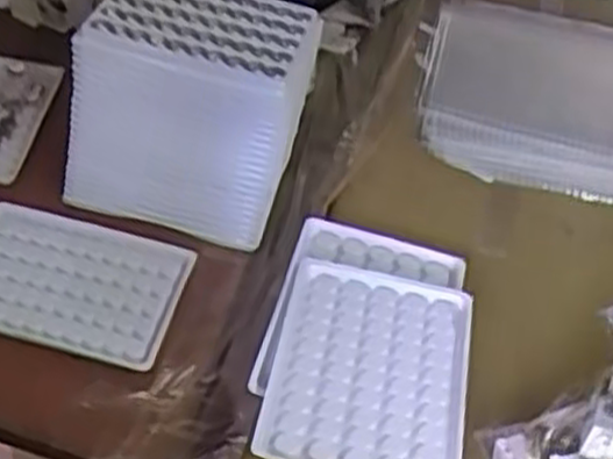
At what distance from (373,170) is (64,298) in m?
0.211

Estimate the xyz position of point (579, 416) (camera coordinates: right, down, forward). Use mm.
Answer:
(120, 82, 413)

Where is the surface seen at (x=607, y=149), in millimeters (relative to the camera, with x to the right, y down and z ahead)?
(196, -52, 616)

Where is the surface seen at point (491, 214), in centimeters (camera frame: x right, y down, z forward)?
(11.6, -0.9, 58.9)

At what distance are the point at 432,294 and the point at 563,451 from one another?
11.3 cm

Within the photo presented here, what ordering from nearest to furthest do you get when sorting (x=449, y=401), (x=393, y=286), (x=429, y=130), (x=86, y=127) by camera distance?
(x=449, y=401)
(x=393, y=286)
(x=86, y=127)
(x=429, y=130)

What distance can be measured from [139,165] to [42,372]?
0.459ft

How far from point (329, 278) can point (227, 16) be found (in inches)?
6.96

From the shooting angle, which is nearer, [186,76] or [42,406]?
[42,406]

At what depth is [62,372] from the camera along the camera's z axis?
0.488 metres

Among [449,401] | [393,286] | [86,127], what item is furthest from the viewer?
[86,127]

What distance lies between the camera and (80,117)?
0.551 metres

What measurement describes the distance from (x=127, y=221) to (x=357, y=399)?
0.674 feet

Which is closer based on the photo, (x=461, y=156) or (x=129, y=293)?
(x=129, y=293)

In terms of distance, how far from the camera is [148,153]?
551mm

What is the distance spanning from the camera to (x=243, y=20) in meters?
0.558

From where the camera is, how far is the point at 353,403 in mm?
436

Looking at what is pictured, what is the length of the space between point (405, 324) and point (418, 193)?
0.442ft

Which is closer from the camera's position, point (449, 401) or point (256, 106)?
point (449, 401)

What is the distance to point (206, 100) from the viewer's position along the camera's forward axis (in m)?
0.524

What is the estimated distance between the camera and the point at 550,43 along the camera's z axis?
0.685m

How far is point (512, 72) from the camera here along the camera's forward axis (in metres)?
0.651

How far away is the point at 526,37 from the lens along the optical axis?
28.07 inches
